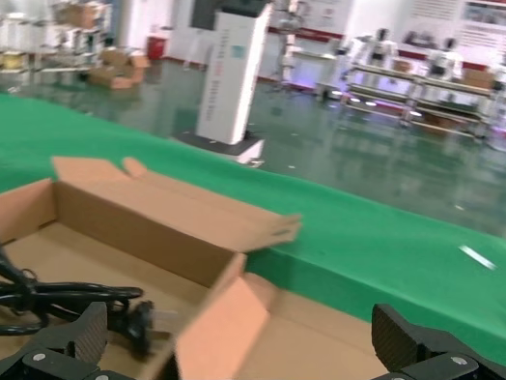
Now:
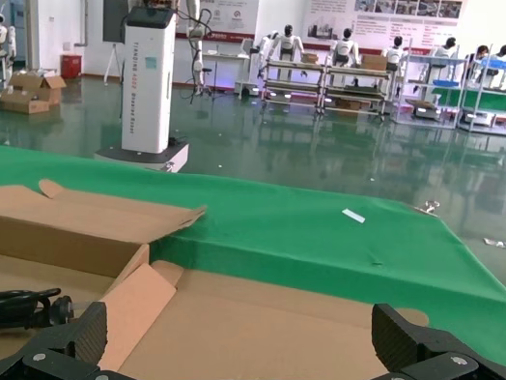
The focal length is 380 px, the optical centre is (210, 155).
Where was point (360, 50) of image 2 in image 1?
[463, 64]
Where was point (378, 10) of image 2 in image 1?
[490, 20]
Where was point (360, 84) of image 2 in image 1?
[456, 101]
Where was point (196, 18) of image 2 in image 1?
[290, 11]
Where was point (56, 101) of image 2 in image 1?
[138, 79]
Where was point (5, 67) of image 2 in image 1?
[95, 42]
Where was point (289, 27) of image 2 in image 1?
[383, 31]
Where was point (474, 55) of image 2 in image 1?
out of view
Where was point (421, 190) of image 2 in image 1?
out of view
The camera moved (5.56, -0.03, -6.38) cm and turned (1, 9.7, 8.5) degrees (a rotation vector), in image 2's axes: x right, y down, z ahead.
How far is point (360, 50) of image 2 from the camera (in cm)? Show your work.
In image 1: (463, 64)
Lens distortion: small
Without the rotation = (463, 64) rotated by (-1, -9.7, -8.5) degrees = (364, 50)
Disparity in x = 364 - 360 = 4 px, too small to triangulate
Depth by eye ≈ 609.5 cm
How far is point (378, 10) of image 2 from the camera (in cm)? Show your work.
In image 1: (490, 20)
Lens distortion: small
Without the rotation = (490, 20) rotated by (-1, -9.7, -8.5) degrees = (380, 8)
Disparity in x = 380 - 378 = 2 px, too small to triangulate
Depth by eye ≈ 596.0 cm
